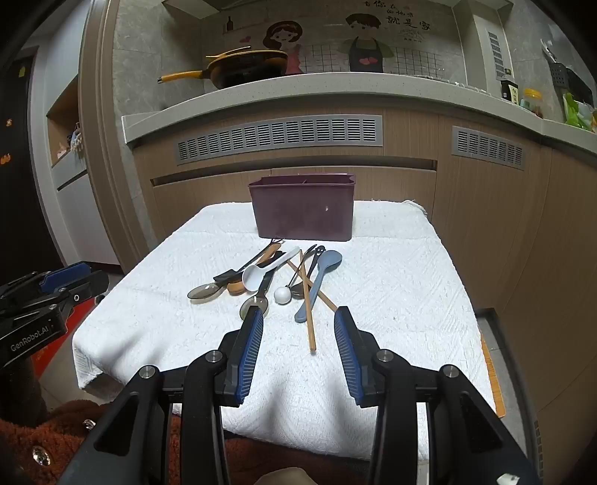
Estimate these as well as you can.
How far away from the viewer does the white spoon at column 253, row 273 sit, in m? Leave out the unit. 0.321
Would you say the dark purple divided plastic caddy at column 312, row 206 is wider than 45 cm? No.
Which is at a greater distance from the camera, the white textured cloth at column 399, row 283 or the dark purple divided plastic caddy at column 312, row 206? dark purple divided plastic caddy
